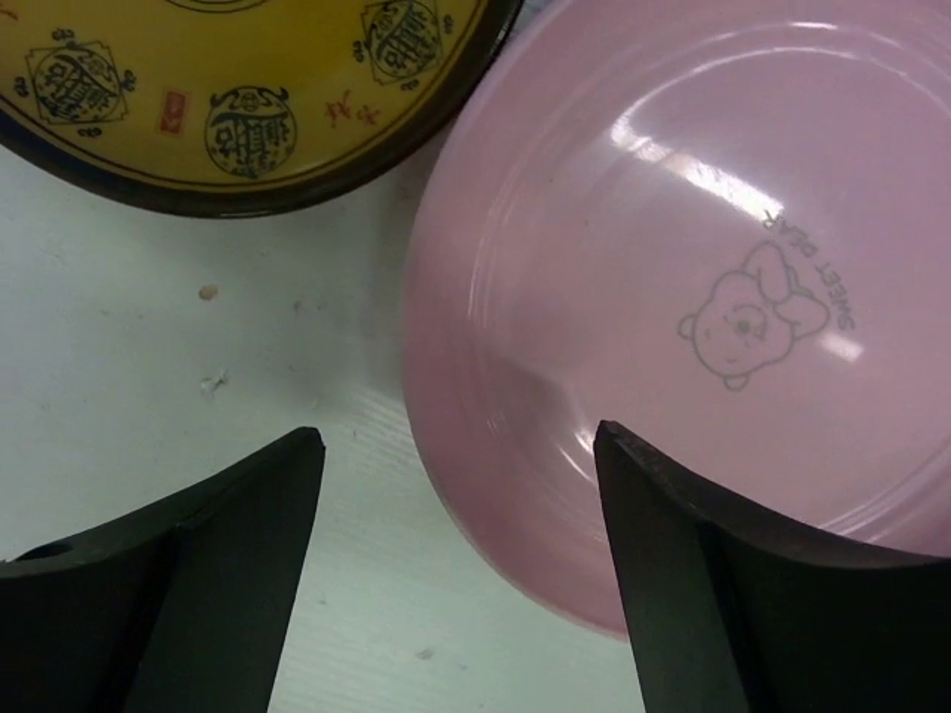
How much farther forward along the gripper's axis is the yellow-gold plate at x=186, y=107 than the fingertips? Roughly 5.6 centimetres.
How much farther forward along the gripper's axis is the pink plate at x=681, y=238 than the fingertips? Roughly 4.9 centimetres.
Relative to my fingertips, how far to the side is the pink plate at x=681, y=238? Right by 6.2 centimetres.
How far apart sideways are the gripper tips and the yellow-gold plate at x=186, y=107, and in what direction? Left by 6.5 centimetres.
